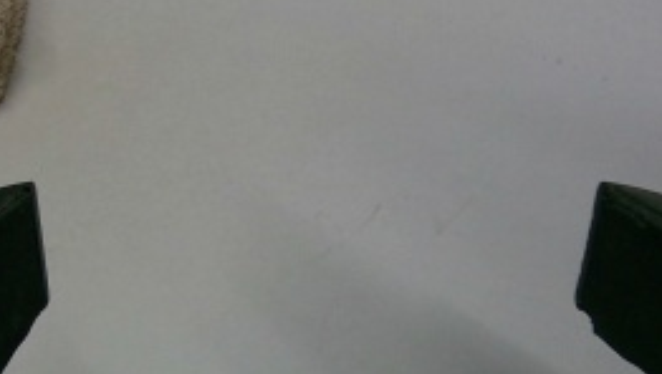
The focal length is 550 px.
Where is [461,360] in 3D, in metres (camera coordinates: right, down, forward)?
(0.030, 0.041, 0.136)

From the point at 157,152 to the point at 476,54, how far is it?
0.384ft

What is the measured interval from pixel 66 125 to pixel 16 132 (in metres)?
0.024

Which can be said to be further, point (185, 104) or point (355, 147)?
point (185, 104)

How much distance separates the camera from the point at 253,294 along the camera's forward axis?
0.502ft

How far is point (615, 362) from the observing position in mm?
131

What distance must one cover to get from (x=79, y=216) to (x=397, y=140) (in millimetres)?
110

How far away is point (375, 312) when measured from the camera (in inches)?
5.73

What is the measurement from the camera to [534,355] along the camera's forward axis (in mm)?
134

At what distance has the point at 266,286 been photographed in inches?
6.07

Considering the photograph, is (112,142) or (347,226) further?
(112,142)

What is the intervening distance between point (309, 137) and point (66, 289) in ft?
0.301

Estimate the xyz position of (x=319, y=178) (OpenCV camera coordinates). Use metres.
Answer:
(-0.004, -0.003, 0.174)

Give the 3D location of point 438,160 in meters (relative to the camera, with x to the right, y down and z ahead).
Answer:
(0.032, -0.008, 0.171)

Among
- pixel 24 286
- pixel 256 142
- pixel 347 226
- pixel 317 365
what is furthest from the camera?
pixel 256 142

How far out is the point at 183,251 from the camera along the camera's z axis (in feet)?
0.542

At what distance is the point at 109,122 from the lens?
8.13 inches

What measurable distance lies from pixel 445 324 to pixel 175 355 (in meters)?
0.071

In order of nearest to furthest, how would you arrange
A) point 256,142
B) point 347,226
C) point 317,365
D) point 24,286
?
1. point 24,286
2. point 317,365
3. point 347,226
4. point 256,142

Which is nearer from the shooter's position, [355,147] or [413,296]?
[413,296]

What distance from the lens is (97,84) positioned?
0.222 metres

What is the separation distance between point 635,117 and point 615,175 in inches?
0.91

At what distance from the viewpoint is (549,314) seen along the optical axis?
0.139 meters
